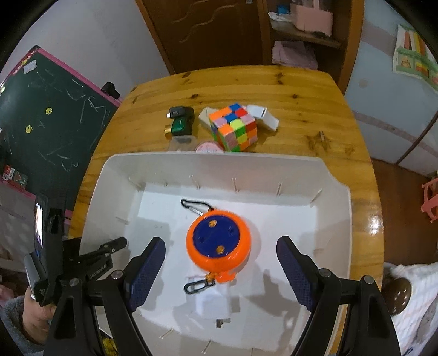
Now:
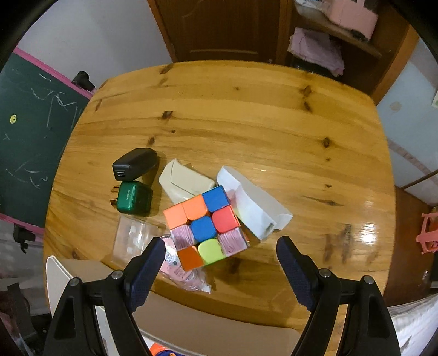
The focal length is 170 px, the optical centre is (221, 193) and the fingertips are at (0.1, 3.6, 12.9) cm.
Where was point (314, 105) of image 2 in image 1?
[285, 81]
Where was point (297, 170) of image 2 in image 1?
[278, 108]
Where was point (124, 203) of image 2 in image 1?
[178, 127]
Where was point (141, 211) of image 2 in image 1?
[188, 132]
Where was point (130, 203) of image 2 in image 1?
[182, 126]
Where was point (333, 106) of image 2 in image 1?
[298, 80]
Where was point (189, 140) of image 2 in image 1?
[212, 104]
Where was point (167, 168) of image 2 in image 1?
[203, 111]
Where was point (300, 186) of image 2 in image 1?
[282, 115]
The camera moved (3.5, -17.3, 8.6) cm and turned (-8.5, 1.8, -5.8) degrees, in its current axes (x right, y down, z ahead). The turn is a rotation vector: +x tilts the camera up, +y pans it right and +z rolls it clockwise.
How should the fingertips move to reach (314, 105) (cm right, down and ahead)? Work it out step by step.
In image 1: (285, 81)
Lens distortion: too large to triangulate
Estimated depth ≈ 20.6 cm
Right of the camera ≈ 14.4 cm
Down from the camera ≈ -13.6 cm
From the fingertips = (right, down, depth) - fingertips = (14.4, -13.6, 20.6) - (0.1, 3.6, 12.9) = (14.3, -17.2, 7.7) cm
Is that point where the fingertips would close? no
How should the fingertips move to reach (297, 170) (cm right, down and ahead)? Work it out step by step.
In image 1: (278, 108)
Lens distortion: too large to triangulate
Estimated depth ≈ 18.6 cm
Right of the camera ≈ 9.0 cm
Down from the camera ≈ -2.8 cm
From the fingertips = (right, down, depth) - fingertips = (9.0, -2.8, 18.6) - (0.1, 3.6, 12.9) = (8.9, -6.4, 5.7) cm
Is that point where the fingertips would close? no
